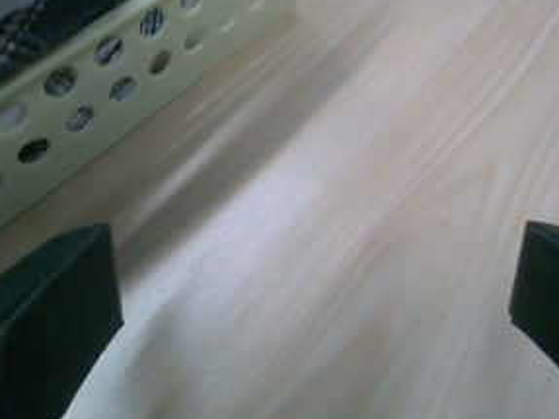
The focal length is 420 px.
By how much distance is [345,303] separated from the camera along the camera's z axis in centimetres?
12.7

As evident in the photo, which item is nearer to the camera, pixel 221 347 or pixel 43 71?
pixel 43 71

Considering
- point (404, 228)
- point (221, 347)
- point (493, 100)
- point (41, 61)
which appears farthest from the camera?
point (493, 100)

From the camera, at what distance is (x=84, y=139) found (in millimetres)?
126

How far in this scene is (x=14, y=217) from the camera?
0.12 m

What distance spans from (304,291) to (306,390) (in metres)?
0.03

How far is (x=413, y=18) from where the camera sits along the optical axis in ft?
0.59

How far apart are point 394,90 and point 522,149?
52mm

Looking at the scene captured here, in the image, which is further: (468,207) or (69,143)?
(468,207)

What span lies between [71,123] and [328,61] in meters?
0.10

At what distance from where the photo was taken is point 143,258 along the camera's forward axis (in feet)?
0.41

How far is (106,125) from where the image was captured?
5.11 inches

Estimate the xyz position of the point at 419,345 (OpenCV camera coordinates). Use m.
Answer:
(0.041, 0.040, 0.124)

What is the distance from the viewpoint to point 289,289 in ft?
0.41

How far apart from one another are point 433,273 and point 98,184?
11.0cm

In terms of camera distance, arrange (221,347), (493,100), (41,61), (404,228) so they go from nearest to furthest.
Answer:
(41,61) < (221,347) < (404,228) < (493,100)

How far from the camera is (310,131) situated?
0.15 meters

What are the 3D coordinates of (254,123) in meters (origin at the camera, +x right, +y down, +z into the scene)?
(-0.009, -0.030, 0.149)

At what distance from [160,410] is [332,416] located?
0.05m

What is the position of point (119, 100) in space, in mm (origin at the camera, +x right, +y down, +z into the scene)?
(-48, -33, 127)

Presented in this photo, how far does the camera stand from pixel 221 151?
143 millimetres

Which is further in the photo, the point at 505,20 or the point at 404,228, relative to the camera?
the point at 505,20
